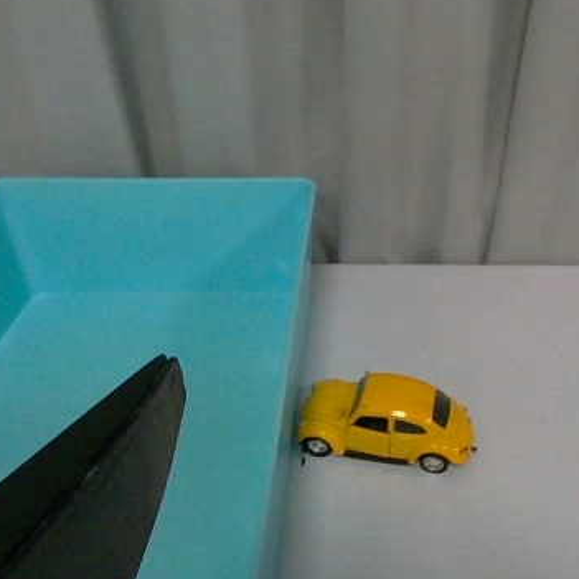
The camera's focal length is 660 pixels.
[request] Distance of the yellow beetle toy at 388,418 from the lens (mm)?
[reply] 379mm.
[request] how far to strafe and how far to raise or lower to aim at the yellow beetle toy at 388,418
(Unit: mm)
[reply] 2mm to the left, then 218mm down.
